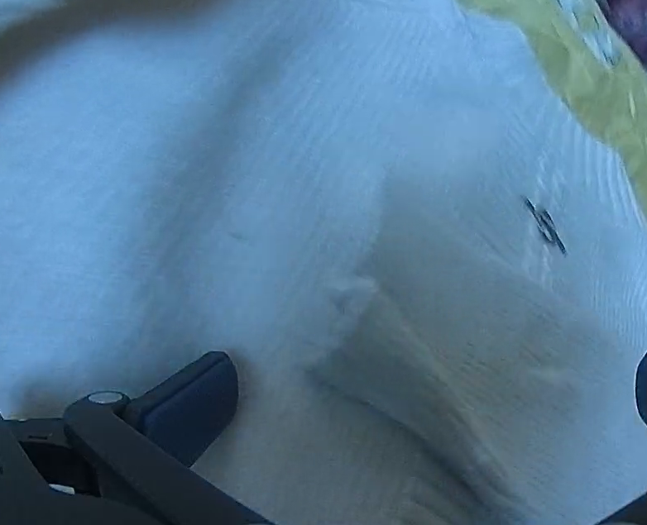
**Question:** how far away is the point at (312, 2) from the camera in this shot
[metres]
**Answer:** The point at (312, 2) sits about 0.210m away.

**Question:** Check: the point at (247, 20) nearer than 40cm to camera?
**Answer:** yep

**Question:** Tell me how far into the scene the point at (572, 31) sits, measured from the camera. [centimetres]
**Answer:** About 39.2cm from the camera.

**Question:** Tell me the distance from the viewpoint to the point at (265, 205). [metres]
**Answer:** Close to 0.169m.

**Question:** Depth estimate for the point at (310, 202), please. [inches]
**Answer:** Maybe 7.1in.

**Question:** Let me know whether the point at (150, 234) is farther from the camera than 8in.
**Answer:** nope

